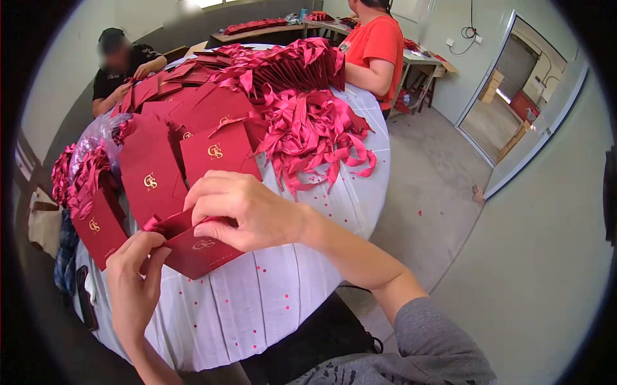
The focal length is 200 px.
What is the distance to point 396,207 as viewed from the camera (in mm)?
1354

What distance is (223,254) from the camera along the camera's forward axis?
10.33 inches

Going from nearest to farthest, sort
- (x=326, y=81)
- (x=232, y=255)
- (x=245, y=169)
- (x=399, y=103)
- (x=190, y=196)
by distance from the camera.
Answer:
1. (x=190, y=196)
2. (x=232, y=255)
3. (x=245, y=169)
4. (x=326, y=81)
5. (x=399, y=103)

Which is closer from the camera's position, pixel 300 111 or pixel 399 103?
pixel 300 111

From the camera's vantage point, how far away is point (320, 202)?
360 millimetres

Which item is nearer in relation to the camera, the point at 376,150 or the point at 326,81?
the point at 376,150

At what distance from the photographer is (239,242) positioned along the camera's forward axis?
0.179 metres

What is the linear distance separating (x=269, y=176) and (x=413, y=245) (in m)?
1.169

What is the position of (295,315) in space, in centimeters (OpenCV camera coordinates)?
(-3.2, 17.9, 25.5)

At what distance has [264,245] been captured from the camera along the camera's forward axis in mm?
191

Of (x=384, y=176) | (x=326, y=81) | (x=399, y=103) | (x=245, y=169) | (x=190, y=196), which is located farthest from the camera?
(x=399, y=103)

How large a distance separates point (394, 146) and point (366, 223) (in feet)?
5.043

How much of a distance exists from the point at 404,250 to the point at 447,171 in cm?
100.1

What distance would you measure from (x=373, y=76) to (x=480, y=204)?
1.693m

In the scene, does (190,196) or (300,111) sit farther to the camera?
(300,111)

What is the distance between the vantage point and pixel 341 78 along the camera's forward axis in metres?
0.527

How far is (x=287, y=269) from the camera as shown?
291mm

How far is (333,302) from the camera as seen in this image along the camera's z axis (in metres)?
0.446

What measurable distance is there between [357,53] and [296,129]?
1.630ft

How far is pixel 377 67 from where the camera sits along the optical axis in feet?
1.834

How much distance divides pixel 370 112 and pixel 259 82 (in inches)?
12.76

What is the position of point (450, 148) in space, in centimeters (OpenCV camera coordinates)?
(146.9, -52.2, 178.7)

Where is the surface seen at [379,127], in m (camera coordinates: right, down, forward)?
(0.168, -0.182, 0.495)
